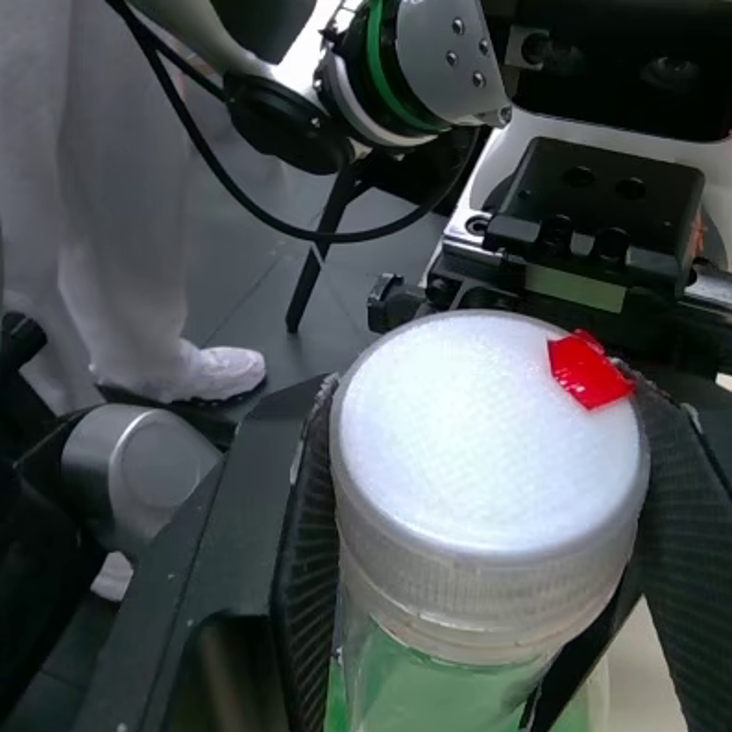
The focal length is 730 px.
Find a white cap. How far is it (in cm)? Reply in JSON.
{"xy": [492, 494], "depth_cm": 7.8}
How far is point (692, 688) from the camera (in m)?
0.073
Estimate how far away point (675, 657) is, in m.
0.076
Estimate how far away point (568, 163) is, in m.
0.137
